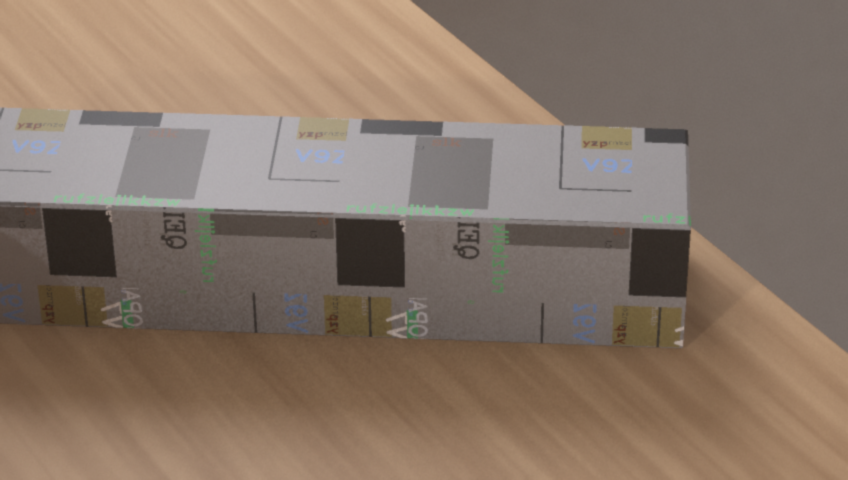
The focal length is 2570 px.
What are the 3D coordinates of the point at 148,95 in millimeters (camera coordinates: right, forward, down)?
(-74, 692, -39)

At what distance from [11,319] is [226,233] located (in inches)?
2.36

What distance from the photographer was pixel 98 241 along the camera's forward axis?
0.596 metres

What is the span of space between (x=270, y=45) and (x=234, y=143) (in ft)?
0.347

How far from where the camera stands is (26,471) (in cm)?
57.2

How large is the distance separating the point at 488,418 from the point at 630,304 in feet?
0.143

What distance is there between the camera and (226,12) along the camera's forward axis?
2.379 feet

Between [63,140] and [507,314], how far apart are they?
11.3 cm

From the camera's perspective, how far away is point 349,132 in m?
0.613

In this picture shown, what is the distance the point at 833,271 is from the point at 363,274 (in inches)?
55.81

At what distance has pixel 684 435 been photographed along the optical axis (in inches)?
22.85

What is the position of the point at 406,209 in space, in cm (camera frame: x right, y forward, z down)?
(-0.4, 58.8, -0.7)

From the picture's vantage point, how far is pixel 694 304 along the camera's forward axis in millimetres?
618

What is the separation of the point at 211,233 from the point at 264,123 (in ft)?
0.122

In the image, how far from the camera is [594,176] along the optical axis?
0.598 meters

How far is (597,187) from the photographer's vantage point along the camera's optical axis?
595 millimetres

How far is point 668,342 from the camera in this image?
60.3 centimetres

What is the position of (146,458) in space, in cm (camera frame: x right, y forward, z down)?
(-6.2, 57.5, 4.9)
